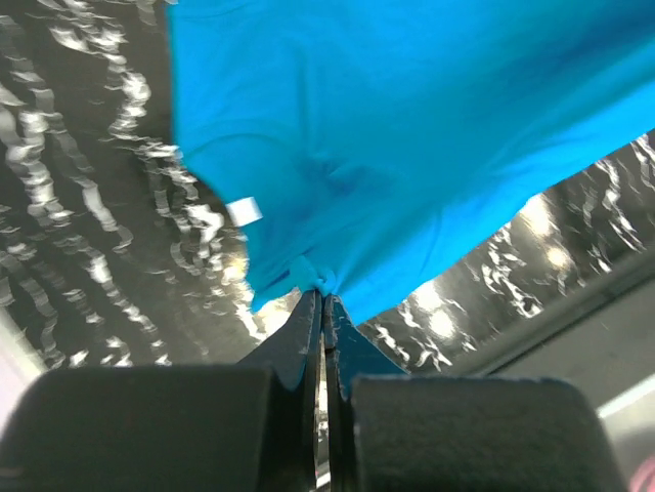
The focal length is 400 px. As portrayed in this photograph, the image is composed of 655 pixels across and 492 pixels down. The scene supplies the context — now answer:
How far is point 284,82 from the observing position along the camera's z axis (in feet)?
1.294

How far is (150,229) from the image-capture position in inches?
16.62

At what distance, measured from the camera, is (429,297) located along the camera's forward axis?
1.529ft

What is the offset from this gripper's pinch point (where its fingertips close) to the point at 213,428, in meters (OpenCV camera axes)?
(-0.009, -0.003, -0.112)

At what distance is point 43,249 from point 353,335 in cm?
43.8

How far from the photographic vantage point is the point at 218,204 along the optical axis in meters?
0.426

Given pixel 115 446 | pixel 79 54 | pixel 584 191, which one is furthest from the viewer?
pixel 584 191

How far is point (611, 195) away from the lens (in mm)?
474

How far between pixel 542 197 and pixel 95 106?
0.500m

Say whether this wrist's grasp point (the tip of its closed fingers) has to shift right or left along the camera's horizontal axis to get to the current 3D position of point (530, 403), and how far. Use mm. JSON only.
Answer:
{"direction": "right", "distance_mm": 18}

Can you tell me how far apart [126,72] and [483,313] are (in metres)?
0.472

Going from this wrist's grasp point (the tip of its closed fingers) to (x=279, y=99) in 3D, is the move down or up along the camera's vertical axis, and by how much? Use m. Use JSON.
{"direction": "up", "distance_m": 0.169}

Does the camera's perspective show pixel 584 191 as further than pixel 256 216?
Yes

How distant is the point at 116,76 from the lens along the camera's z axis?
0.399 metres

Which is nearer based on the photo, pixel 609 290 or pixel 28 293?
pixel 28 293

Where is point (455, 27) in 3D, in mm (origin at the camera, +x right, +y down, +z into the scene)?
(110, -193, 344)

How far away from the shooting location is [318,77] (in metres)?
0.386

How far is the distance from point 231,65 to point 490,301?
38.9cm

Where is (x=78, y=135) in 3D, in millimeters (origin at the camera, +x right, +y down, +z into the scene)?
(-256, -116, 403)

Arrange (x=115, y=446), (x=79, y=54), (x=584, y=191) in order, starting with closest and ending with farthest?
1. (x=115, y=446)
2. (x=79, y=54)
3. (x=584, y=191)

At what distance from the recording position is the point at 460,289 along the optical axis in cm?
46.9

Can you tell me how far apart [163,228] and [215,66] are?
0.175 meters

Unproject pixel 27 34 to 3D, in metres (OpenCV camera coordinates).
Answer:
(-0.295, -0.210, 0.386)

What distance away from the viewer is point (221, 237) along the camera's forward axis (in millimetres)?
431

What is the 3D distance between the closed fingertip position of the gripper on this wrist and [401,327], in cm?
33.7

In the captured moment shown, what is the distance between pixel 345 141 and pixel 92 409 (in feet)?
1.201

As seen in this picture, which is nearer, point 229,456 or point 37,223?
point 229,456
